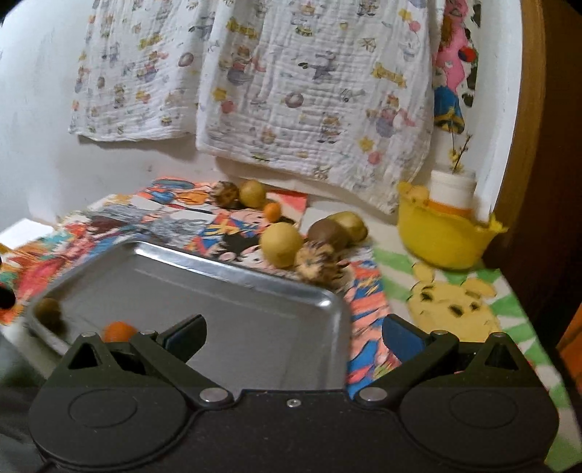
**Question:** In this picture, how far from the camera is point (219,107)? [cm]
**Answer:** ~46.1 centimetres

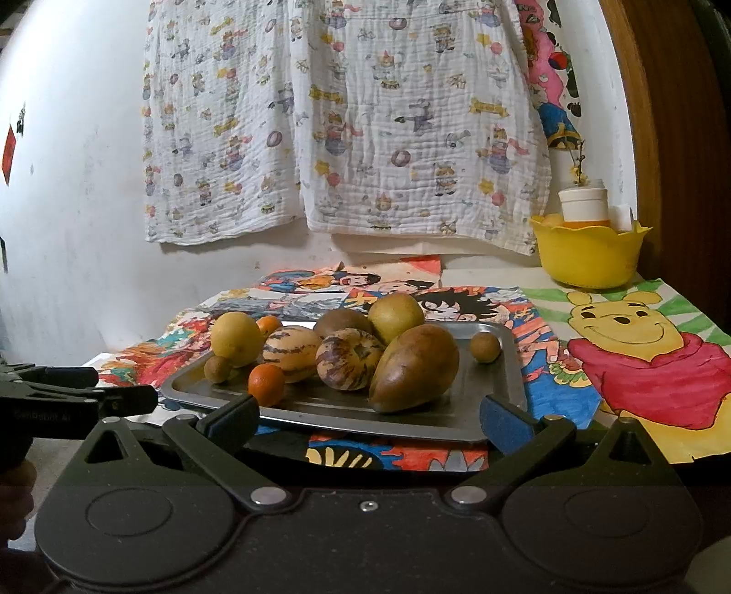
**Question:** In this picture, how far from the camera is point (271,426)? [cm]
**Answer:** ~22.7 centimetres

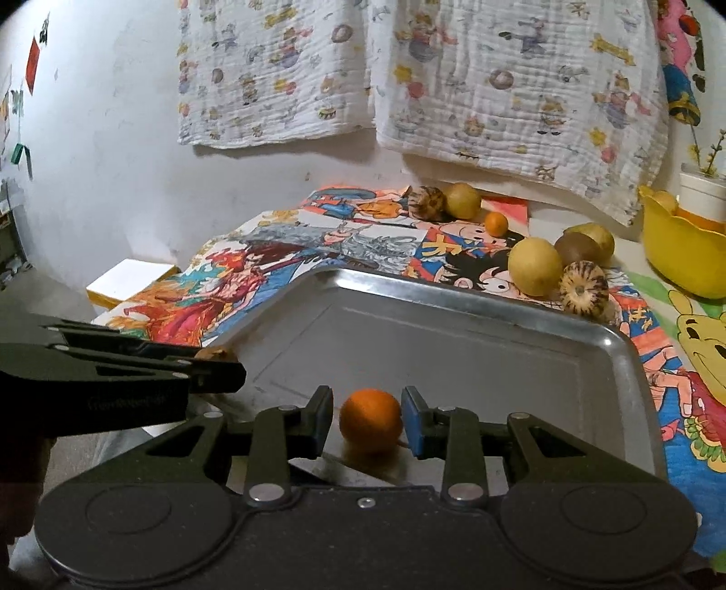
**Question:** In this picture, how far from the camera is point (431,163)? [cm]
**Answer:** ~49.8 centimetres

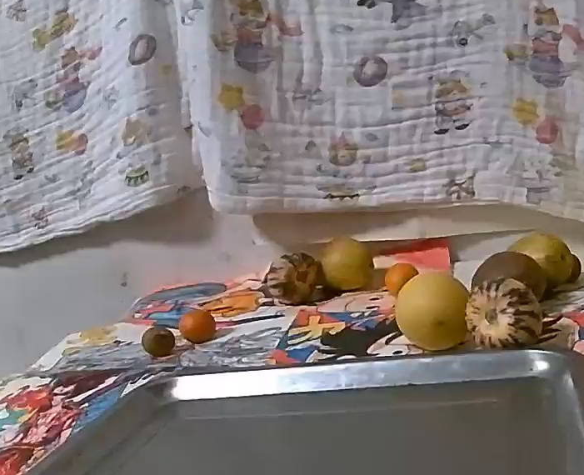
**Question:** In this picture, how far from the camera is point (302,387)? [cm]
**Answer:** ~40.1 centimetres

